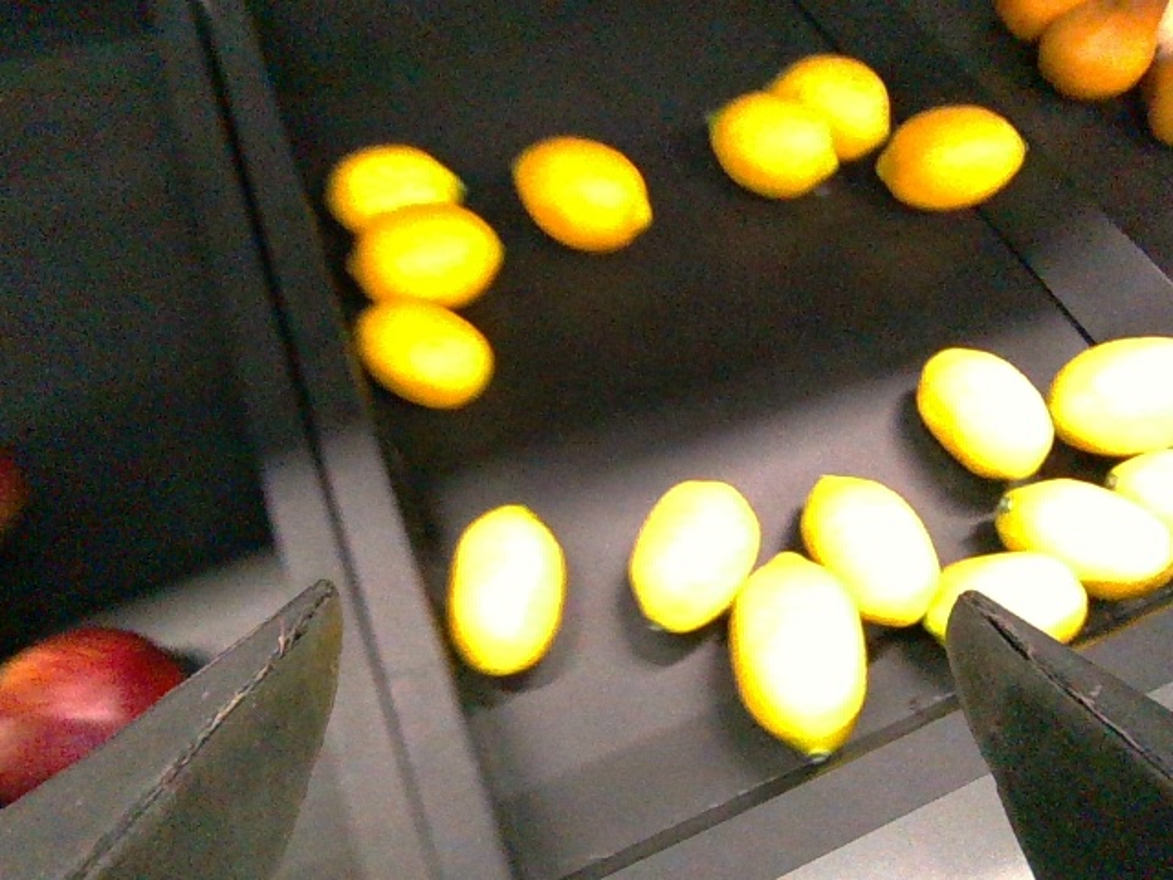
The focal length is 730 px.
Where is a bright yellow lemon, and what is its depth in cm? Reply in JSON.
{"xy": [798, 651], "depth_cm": 30.5}
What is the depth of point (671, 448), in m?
0.431
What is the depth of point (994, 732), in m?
0.089
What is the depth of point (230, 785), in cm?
7.3
